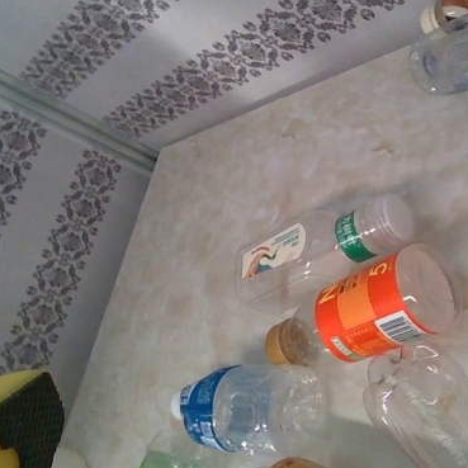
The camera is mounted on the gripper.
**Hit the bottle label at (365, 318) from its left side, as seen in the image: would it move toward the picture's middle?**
no

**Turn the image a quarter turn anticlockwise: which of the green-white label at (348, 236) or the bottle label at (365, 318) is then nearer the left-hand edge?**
the green-white label

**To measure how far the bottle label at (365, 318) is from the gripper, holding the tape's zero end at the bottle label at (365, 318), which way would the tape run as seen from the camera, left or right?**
left

